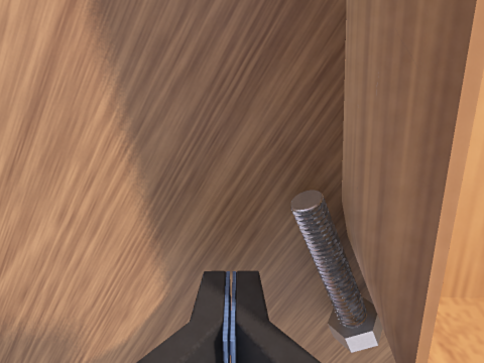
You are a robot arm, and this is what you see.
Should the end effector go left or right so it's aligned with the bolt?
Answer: Right
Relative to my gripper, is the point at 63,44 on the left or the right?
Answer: Left
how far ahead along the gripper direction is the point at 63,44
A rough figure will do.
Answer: 0.01 meters
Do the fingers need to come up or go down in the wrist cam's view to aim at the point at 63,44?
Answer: Up
